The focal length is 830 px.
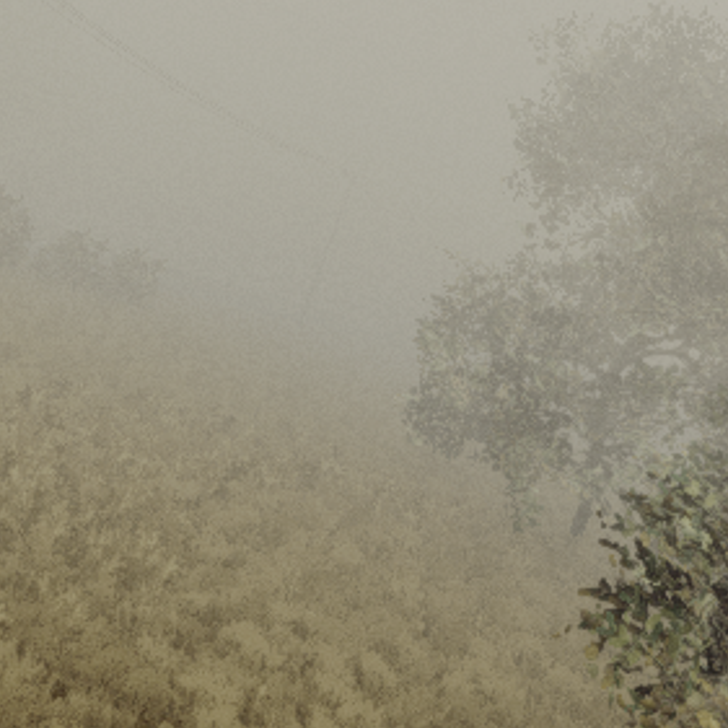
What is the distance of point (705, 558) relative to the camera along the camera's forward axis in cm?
805

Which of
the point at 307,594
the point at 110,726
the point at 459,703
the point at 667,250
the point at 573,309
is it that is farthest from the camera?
the point at 573,309

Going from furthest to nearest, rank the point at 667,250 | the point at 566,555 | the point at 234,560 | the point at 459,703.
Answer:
the point at 566,555 > the point at 667,250 > the point at 234,560 > the point at 459,703

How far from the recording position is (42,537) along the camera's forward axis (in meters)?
10.2

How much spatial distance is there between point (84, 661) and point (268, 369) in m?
25.2

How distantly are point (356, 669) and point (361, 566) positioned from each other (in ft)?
11.6

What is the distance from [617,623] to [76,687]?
213 inches

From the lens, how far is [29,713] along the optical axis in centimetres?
803

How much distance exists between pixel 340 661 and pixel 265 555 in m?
3.01

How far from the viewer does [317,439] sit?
2344 cm

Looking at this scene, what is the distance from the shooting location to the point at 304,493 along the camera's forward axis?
18.8 metres

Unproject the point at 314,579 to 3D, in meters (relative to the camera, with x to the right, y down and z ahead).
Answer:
(-0.81, 3.38, 14.48)

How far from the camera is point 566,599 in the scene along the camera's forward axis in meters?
16.8

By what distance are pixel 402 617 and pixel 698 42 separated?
15660 millimetres

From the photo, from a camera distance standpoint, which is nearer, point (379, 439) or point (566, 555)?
point (566, 555)

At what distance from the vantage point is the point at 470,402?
2536 centimetres

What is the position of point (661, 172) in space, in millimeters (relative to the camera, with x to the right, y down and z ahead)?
(7209, -4697, 19544)

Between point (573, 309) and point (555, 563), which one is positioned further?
point (573, 309)

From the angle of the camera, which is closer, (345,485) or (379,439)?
(345,485)

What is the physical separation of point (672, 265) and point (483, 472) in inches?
491

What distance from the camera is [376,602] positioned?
14.0 meters
